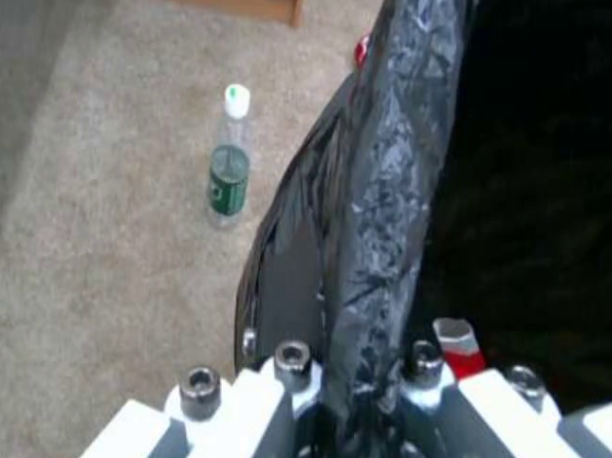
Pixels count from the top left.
Operator: Find the depth of the small bottle. Report lengths in inches.
Robot: 26
Operator: To grasp the small bottle, what opening width is needed in inches?
Robot: 2
